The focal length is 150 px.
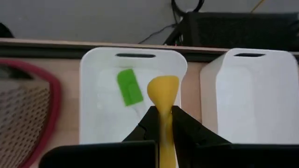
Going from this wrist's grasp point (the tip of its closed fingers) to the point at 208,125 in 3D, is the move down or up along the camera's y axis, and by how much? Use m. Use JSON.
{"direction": "down", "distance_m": 0.051}

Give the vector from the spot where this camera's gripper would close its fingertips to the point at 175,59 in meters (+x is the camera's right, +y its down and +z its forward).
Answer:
(0.024, -0.056, 0.101)

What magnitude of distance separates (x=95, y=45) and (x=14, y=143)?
163mm

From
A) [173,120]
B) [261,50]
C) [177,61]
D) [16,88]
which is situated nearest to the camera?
[173,120]

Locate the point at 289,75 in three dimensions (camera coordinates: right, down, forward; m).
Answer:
(0.231, -0.017, 0.249)

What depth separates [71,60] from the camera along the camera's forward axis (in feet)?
0.820

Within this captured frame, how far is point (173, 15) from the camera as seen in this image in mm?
1133

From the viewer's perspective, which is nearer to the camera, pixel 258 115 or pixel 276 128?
pixel 276 128

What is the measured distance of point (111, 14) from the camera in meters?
1.038

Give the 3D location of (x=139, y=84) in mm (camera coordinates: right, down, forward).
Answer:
(-20, -2, 265)

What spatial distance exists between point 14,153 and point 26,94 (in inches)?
2.87

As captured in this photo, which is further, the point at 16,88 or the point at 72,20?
the point at 72,20

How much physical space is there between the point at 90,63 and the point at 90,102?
0.254 feet

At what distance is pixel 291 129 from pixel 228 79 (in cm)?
12.5

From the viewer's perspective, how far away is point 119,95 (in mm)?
257

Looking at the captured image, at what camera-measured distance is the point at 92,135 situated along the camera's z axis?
0.244 meters

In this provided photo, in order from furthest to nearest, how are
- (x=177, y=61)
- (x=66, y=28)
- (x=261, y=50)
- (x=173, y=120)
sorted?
(x=66, y=28), (x=261, y=50), (x=177, y=61), (x=173, y=120)

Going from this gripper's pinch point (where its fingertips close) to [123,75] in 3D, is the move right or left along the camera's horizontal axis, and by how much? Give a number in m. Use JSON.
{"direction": "left", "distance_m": 0.055}

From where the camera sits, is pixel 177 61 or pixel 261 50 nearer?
pixel 177 61

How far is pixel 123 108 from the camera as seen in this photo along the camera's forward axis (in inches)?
10.11

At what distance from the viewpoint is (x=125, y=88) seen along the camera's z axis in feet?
0.830

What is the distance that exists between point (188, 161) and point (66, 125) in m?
0.232

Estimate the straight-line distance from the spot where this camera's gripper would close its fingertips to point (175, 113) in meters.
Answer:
0.018

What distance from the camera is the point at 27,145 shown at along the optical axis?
0.192 m

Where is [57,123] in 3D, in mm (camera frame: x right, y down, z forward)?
(-147, 60, 238)

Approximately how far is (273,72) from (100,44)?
12.14 inches

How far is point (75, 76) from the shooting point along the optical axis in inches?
9.80
